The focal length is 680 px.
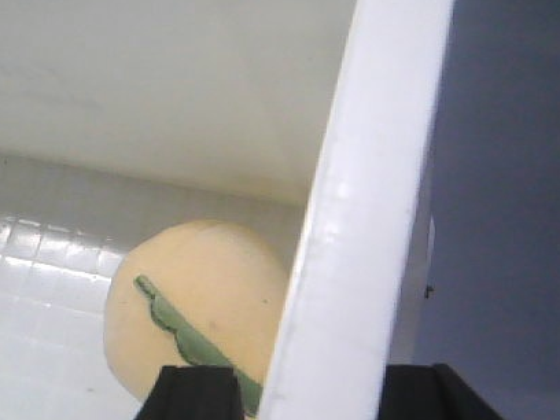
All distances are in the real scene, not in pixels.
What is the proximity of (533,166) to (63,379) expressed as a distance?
42.65 inches

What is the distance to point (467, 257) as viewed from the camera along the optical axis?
3.979 ft

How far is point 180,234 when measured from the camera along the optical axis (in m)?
0.284

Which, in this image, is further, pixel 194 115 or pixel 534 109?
pixel 534 109

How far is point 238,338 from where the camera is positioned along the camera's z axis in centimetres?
25.3

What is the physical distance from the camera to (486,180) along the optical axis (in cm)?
124.5

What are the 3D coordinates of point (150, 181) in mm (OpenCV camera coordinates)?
(-65, -14, 344)

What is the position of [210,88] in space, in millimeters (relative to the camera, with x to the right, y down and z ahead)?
(-24, -43, 242)

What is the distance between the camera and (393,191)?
11.4 cm

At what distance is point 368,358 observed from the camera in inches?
4.14

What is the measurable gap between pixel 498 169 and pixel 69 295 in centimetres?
104.3

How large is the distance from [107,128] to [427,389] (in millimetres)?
230

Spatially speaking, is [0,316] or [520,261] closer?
[0,316]

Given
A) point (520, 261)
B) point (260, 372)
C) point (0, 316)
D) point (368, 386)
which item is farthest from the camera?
point (520, 261)

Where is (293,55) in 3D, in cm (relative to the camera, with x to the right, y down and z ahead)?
(0.4, -4.7, 21.0)

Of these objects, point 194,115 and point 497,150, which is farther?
point 497,150

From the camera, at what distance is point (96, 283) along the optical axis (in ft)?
1.144

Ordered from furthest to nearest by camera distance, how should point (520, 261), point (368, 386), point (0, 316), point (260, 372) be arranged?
1. point (520, 261)
2. point (0, 316)
3. point (260, 372)
4. point (368, 386)

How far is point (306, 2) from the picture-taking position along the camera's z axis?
0.614ft

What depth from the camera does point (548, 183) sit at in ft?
4.014

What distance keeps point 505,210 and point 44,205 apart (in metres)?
1.012

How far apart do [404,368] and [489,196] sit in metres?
1.185

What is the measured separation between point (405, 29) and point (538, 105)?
125.5 centimetres
